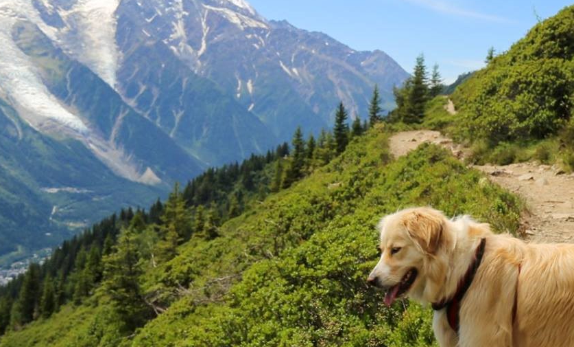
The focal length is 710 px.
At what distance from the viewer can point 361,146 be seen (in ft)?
129

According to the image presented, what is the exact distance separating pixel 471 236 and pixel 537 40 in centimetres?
2462

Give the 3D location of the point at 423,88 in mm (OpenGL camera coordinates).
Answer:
(10324, 6305, -52504)

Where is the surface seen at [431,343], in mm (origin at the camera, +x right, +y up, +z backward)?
(1660, -1933, -8018)

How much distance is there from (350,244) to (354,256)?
22.3 inches

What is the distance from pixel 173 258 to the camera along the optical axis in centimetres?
4254

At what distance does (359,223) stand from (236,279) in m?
6.69

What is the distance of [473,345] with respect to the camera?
541 centimetres

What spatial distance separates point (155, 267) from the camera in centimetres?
4130

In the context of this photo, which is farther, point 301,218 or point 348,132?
point 348,132

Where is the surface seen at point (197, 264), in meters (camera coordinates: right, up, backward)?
(-3.66, -3.80, -30.46)

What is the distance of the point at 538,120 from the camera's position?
70.9ft

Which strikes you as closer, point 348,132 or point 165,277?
point 165,277

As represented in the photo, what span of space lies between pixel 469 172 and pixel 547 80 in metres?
7.19

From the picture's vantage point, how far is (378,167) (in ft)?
87.2

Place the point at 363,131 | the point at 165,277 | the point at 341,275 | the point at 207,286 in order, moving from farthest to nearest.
the point at 363,131 → the point at 165,277 → the point at 207,286 → the point at 341,275

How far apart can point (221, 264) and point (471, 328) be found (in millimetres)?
20815

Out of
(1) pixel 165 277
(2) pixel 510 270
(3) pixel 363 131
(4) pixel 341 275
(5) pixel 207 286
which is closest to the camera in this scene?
(2) pixel 510 270

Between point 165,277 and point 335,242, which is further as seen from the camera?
point 165,277

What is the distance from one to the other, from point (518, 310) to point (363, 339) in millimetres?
3982

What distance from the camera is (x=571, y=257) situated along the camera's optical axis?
542 cm

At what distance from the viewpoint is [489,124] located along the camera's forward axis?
76.6 ft

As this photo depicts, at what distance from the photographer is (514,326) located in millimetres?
5455
